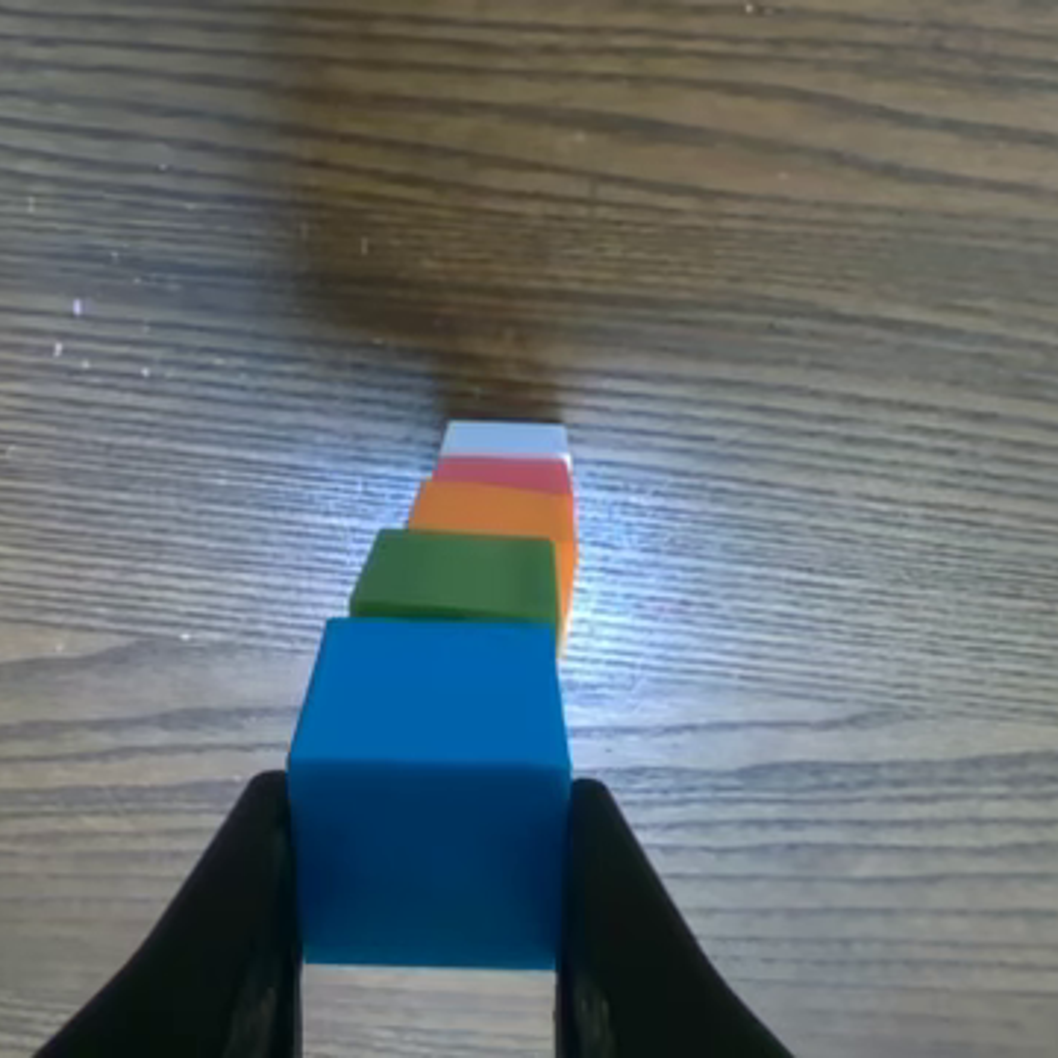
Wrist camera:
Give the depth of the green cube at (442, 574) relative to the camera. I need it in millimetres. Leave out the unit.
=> 117
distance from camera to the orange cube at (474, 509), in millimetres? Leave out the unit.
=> 147
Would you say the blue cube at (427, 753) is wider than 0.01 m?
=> yes
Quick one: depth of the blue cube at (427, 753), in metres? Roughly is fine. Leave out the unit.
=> 0.09
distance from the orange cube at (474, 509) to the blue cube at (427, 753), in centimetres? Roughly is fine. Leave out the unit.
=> 7
